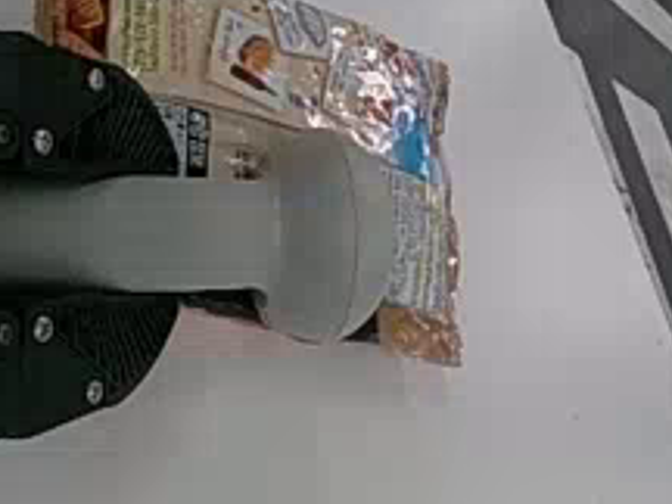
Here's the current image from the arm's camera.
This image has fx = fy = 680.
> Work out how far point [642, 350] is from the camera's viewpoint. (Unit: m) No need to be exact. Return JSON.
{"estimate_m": 0.53}
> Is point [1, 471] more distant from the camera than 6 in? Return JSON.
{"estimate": true}
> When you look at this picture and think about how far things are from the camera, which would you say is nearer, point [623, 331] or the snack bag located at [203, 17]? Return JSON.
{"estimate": "snack bag located at [203, 17]"}
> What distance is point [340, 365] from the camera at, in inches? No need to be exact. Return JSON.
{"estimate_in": 12}
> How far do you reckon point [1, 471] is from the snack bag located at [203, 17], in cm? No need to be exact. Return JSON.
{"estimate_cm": 17}
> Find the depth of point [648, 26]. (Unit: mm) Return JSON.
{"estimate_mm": 4412}
